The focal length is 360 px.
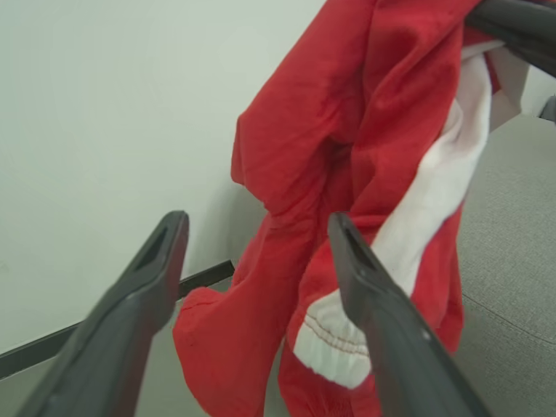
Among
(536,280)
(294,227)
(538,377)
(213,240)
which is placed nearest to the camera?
(294,227)

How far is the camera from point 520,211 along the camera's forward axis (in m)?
0.514

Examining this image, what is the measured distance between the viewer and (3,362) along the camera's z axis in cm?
53.4

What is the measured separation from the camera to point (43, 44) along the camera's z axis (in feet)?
1.256

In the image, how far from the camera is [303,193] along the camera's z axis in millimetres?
160

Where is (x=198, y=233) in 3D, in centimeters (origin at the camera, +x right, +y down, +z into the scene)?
(-15.7, 5.2, 70.7)

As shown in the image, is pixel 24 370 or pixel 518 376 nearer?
pixel 518 376

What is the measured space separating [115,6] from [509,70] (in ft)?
1.429

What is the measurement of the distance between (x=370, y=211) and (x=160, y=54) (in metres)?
0.444

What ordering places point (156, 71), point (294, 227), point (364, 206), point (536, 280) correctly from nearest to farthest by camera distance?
point (364, 206) → point (294, 227) → point (536, 280) → point (156, 71)

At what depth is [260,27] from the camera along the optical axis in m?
0.555

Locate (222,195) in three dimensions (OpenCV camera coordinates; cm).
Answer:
(-10.7, -2.4, 70.1)

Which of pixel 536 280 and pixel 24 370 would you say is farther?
pixel 24 370

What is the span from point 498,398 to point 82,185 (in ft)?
1.913

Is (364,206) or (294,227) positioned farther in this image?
(294,227)

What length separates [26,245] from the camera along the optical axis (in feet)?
1.597

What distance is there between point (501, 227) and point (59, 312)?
69.8 cm

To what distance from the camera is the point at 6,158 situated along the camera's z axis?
0.417 meters

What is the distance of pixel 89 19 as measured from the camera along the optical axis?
40.0 cm

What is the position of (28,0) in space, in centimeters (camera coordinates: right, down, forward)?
(-26.6, -22.4, 35.3)

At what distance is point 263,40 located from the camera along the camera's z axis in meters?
0.572

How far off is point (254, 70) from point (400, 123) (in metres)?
0.505

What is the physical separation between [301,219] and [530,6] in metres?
0.113
